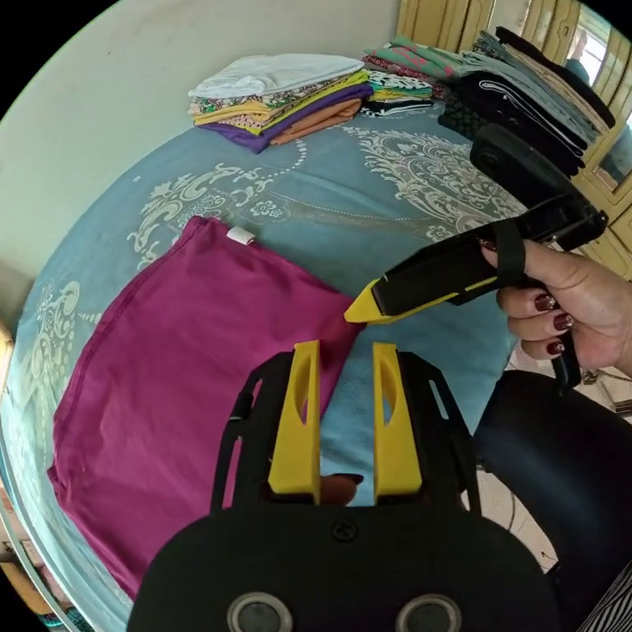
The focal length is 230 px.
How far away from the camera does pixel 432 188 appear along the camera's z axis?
0.399 meters

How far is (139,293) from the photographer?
13.03 inches

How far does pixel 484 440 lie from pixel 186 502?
0.390 metres

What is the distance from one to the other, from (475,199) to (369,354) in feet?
1.347

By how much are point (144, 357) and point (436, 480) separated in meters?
0.378

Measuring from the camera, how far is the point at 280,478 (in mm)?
59

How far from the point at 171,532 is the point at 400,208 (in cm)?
60.5

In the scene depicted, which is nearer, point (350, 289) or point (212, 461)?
point (212, 461)

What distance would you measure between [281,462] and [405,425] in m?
0.044

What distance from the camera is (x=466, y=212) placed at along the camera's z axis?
367 mm

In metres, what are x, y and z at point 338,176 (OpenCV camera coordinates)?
(0.036, -0.277, 0.426)

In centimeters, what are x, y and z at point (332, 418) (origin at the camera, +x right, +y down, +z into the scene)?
(1.6, 11.2, 24.0)

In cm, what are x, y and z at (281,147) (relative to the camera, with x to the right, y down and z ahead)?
(-9.6, -41.9, 50.9)

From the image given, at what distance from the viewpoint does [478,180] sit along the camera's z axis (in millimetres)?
419

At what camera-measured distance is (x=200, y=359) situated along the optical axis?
28.4cm

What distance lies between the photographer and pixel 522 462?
163mm

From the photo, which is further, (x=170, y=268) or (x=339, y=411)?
(x=170, y=268)

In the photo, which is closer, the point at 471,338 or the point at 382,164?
the point at 471,338

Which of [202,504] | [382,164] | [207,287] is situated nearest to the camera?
[202,504]

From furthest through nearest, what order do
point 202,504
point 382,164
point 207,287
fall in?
point 382,164 > point 207,287 > point 202,504

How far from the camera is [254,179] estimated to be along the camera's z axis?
451 millimetres

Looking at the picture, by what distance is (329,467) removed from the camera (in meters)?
0.216

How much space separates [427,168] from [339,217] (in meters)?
0.271
